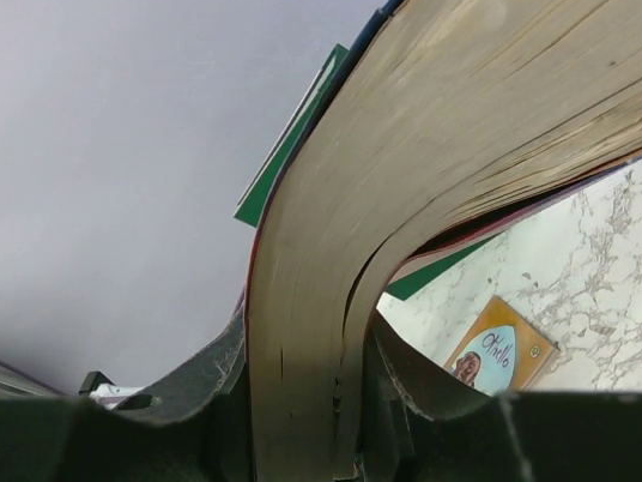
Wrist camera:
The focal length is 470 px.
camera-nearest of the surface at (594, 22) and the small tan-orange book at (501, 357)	The surface at (594, 22)
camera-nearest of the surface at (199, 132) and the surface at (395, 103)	The surface at (395, 103)
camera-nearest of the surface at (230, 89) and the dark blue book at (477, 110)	The dark blue book at (477, 110)
